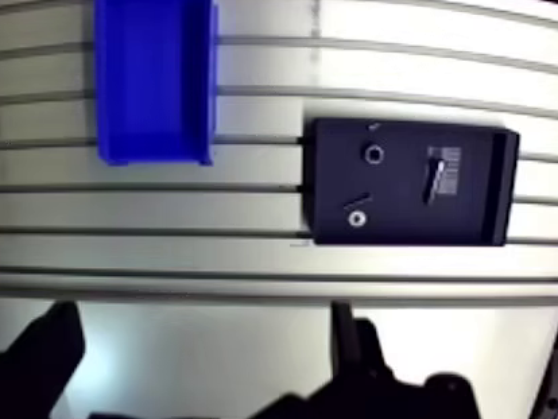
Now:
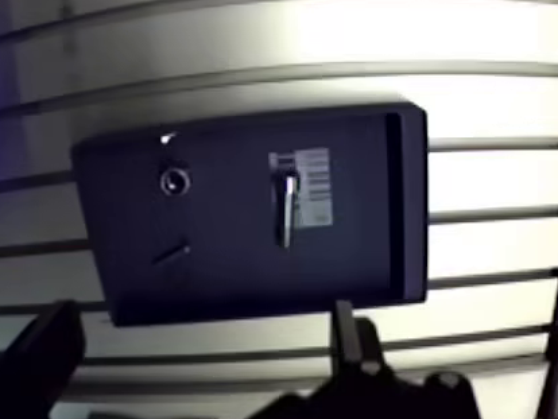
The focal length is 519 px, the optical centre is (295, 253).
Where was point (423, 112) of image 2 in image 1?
[518, 135]
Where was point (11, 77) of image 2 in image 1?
[265, 67]
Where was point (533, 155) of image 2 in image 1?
out of view
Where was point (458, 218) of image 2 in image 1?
[525, 201]
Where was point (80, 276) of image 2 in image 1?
[288, 212]
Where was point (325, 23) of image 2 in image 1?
[468, 75]
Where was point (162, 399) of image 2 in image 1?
[320, 307]
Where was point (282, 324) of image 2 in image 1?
[412, 256]
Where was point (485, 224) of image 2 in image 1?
[537, 205]
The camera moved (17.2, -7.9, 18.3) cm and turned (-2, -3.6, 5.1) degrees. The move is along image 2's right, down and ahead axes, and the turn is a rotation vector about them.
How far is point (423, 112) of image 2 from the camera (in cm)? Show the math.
Same point in image 1: (518, 135)
Lens distortion: too large to triangulate
Estimated depth ≈ 27.9 cm
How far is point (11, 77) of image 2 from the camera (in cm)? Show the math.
Same point in image 1: (265, 67)
Lens distortion: too large to triangulate
Estimated depth ≈ 29.0 cm
